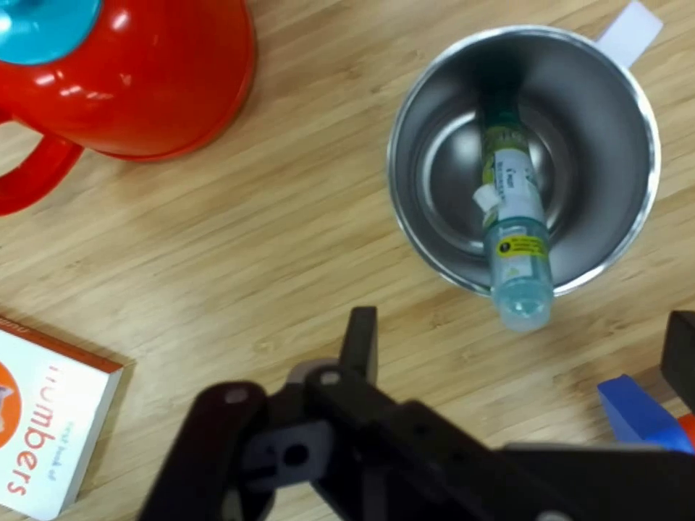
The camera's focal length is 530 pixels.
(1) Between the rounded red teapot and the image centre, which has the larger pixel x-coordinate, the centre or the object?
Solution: The centre.
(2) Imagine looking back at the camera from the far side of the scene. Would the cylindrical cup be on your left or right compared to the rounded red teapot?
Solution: Left.
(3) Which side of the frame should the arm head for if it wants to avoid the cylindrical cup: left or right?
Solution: Left.
